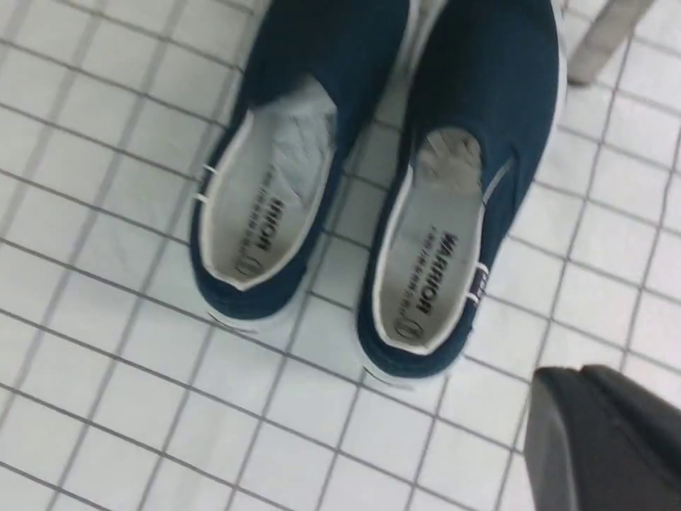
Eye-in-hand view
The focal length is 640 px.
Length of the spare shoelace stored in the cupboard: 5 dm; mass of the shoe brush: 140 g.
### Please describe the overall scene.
A pair of navy slip-on shoes with white edging rests side by side on a floor of white square tiles with dark grout lines. The pale insoles bear the printed word "WARRIOR". A dark object intrudes at the lower right corner, and part of a greyish object is visible near the upper right.

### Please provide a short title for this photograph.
Slip-On Shoes on Tiled Floor

### Depth of the navy-blue canvas slip-on shoes near (484,70) from the viewer? (in centimeters) Number only.
35.7

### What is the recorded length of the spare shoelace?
5 dm

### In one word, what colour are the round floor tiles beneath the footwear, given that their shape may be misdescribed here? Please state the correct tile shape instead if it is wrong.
Square

